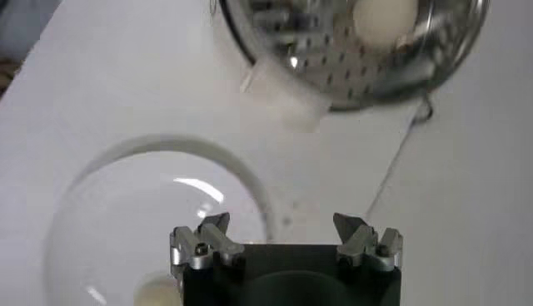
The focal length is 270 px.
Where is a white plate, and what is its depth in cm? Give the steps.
Pixel: (154, 191)
Edges: (44, 271), (236, 178)
Apparent span = sqrt((236 - 44)^2 + (271 - 178)^2) = 213 px
Physical span: about 30.1 cm
Depth = focal length * physical span / apparent span = 270 * 30.1 / 213 = 38.2 cm
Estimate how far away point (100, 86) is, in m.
0.388
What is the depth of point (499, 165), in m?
0.380
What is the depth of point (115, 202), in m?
0.404
